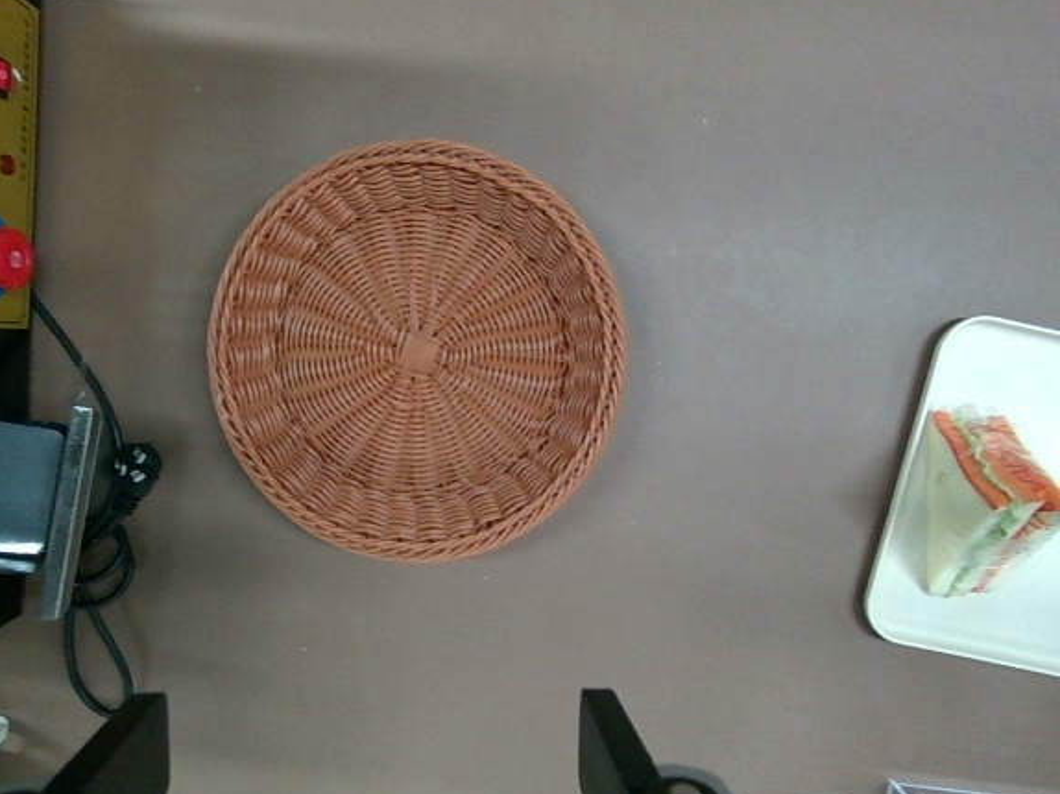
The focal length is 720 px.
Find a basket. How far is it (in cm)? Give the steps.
Location: (418, 349)
Edge pixels: (417, 141), (417, 560)
Apparent size = 560 - 141 = 419 px
Physical size ≈ 29.2 cm
Depth = focal length * physical size / apparent size = 720 * 29.2 / 419 = 50.2 cm
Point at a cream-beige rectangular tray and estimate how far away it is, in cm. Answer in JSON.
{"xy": [996, 364], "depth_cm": 55.1}
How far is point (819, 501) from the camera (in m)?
0.566
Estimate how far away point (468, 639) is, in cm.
57.7
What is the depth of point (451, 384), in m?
0.543
